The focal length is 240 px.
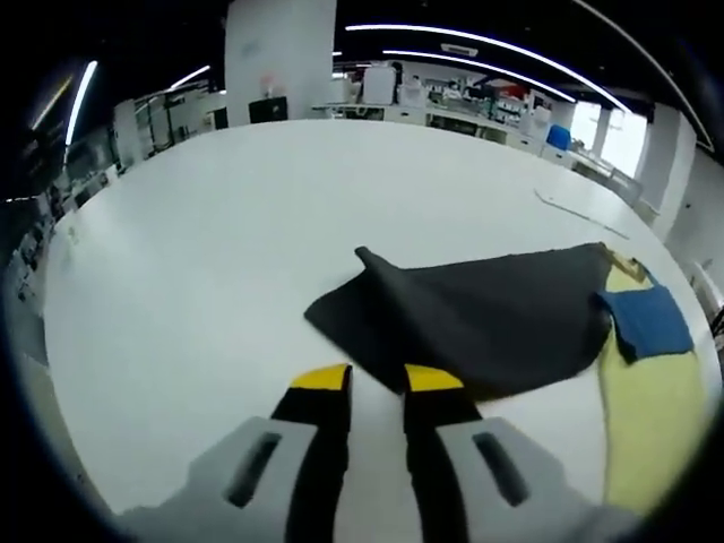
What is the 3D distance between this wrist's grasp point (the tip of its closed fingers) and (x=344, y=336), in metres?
0.03

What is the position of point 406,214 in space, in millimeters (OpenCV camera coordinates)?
(38, -60, 263)

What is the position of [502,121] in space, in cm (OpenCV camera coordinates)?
(295.7, -333.2, 411.2)

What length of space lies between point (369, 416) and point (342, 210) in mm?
214

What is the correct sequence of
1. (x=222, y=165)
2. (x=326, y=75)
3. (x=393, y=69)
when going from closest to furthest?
(x=222, y=165)
(x=393, y=69)
(x=326, y=75)

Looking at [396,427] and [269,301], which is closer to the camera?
[396,427]

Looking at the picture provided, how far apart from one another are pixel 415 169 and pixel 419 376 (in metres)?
0.37

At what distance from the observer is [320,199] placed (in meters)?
0.28

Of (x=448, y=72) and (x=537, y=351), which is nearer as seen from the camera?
(x=537, y=351)

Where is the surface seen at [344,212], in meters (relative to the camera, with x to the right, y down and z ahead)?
(-0.032, -0.062, 0.261)

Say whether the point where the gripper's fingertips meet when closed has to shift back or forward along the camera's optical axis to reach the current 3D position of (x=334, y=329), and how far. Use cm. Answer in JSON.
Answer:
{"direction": "forward", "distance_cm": 2.2}

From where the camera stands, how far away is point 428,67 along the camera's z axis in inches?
165.21

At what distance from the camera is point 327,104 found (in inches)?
75.42

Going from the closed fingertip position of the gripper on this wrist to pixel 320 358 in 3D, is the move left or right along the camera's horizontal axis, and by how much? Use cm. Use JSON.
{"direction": "left", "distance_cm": 2.9}

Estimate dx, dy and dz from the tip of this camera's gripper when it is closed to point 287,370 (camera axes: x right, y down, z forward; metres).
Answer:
(-0.047, 0.010, 0.001)

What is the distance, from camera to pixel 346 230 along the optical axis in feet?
0.77

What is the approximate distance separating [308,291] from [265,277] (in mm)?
41

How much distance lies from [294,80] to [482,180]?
245.3 cm

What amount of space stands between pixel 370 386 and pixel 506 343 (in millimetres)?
94

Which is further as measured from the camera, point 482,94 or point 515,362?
point 482,94

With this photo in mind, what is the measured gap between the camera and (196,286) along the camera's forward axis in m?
0.17

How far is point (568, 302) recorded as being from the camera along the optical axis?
0.17 meters

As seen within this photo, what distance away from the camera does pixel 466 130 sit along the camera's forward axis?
262.4 centimetres

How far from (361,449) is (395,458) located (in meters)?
0.02

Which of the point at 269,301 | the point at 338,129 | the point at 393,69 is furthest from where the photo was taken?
the point at 393,69

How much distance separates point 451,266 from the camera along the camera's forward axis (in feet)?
0.65

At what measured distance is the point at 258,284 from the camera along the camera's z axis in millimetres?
174
